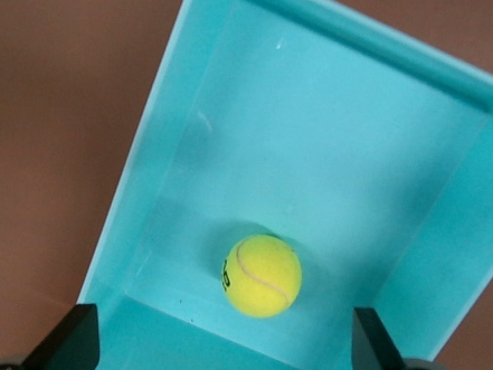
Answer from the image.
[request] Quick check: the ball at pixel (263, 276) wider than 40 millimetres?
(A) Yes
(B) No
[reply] A
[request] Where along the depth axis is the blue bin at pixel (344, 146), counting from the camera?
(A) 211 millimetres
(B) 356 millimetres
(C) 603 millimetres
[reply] B
